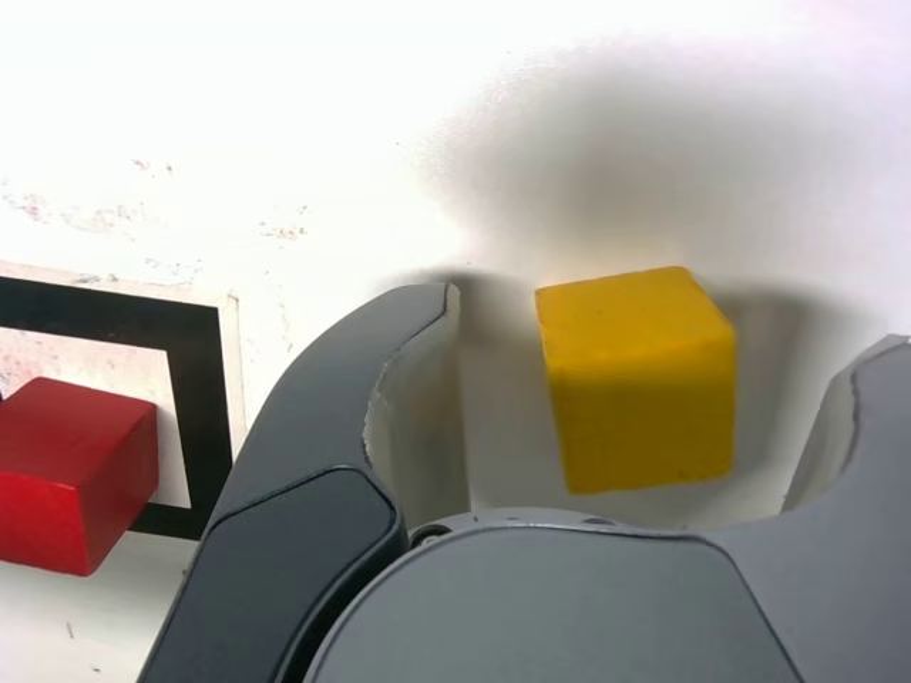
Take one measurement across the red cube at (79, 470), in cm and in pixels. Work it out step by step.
Physical size: about 5.9 cm
Opposite edges: (79, 386), (79, 575)
Apparent size = 575 - 386 = 189 px
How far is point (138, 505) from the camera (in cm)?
18.8
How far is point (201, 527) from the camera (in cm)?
21.4
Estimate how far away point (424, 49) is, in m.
0.13
